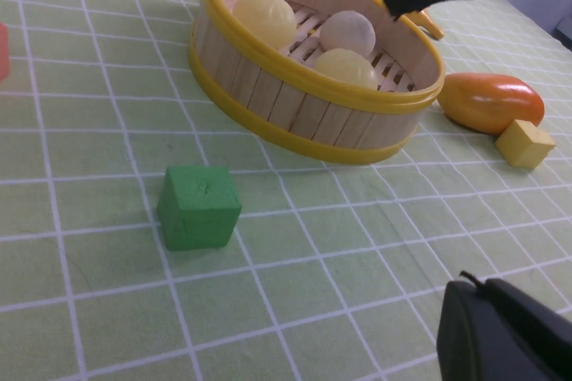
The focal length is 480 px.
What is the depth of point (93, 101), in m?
0.322
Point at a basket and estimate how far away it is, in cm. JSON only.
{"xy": [314, 114], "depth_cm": 34.5}
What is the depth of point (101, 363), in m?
0.211
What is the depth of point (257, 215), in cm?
30.7
